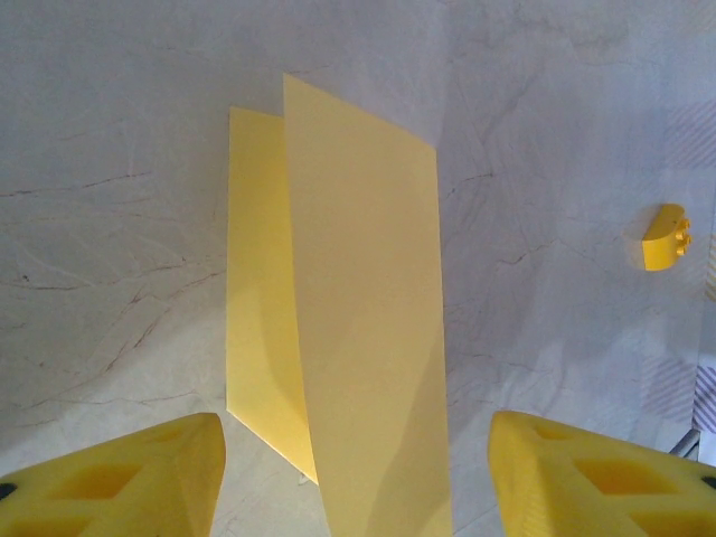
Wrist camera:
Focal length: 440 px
<question>I want the one farther from the camera, point (612, 44) or the block near (667, 237).
[a] point (612, 44)
[b] the block near (667, 237)</question>
<answer>[b]</answer>
<question>Checking: how far is point (687, 423) from my camera right now?
[a] 0.877 m
[b] 0.337 m
[c] 0.544 m
[d] 0.209 m</question>
<answer>[c]</answer>
<question>Who's closer to the camera, point (502, 76) or point (173, 175)?
[a] point (502, 76)
[b] point (173, 175)</question>
<answer>[b]</answer>
